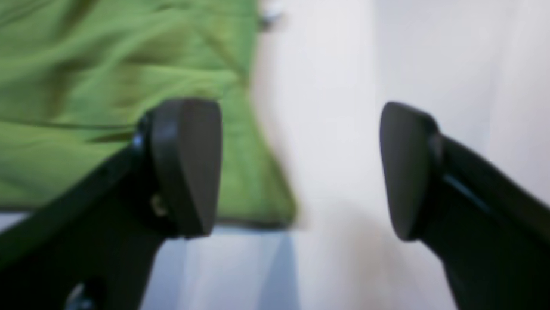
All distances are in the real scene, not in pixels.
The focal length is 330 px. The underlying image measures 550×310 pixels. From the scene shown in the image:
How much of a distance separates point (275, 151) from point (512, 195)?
13.9cm

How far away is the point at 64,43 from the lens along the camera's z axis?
185 millimetres

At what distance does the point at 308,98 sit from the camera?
0.197 metres

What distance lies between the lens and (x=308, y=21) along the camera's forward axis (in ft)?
0.658

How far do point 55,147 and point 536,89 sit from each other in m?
0.303

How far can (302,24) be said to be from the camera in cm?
20.0

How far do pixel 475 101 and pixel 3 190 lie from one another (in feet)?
0.916

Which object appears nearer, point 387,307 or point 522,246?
point 522,246

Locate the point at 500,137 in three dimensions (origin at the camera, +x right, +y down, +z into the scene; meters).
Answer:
(0.153, -0.012, 0.209)

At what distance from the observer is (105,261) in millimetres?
72

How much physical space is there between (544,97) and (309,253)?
19.8 centimetres

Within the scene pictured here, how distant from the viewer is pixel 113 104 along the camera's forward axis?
0.607 ft

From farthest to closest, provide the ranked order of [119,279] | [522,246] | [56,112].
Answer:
[56,112] → [119,279] → [522,246]

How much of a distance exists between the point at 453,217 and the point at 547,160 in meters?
0.203

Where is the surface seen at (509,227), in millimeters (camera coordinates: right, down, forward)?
(43, 13, 57)

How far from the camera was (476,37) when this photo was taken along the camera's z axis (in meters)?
0.213

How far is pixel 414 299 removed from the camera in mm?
195

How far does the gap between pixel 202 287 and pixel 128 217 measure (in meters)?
0.118

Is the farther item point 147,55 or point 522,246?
point 147,55

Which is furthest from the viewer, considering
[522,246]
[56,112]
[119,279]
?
[56,112]

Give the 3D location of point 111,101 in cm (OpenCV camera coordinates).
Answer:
(-8.9, -2.9, 18.5)

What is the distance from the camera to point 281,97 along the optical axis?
0.195 meters

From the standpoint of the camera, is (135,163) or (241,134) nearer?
(135,163)
